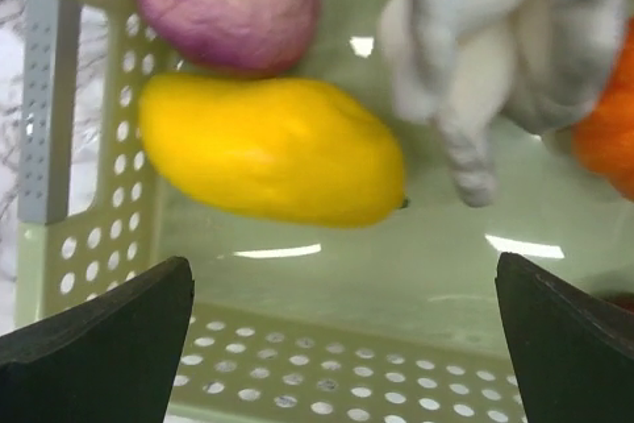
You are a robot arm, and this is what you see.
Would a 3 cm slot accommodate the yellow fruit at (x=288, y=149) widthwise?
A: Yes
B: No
B: No
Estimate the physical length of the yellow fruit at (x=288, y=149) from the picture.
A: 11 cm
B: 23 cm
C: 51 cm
A: 11 cm
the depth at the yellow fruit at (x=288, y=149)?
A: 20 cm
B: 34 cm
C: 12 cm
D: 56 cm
A: 20 cm
